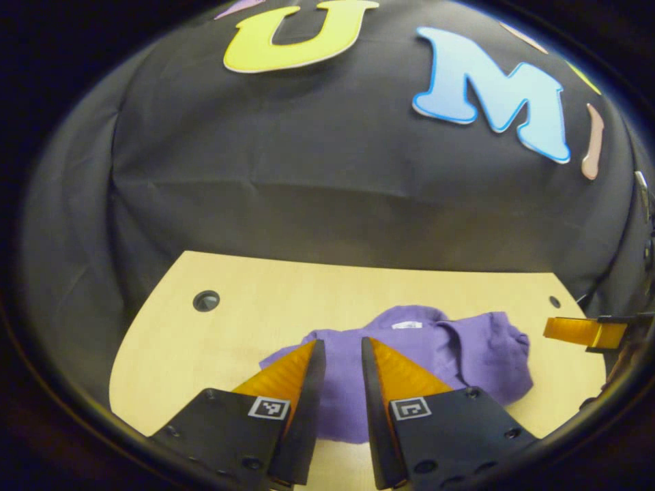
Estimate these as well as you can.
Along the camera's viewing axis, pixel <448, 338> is 11 inches out.
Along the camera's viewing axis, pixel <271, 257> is 20 inches out.
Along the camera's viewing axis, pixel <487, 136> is 11 inches out.
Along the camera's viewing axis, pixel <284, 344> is 12 inches out.
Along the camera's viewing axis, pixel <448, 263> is 19 inches out.
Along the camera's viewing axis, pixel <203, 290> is 16 inches out.
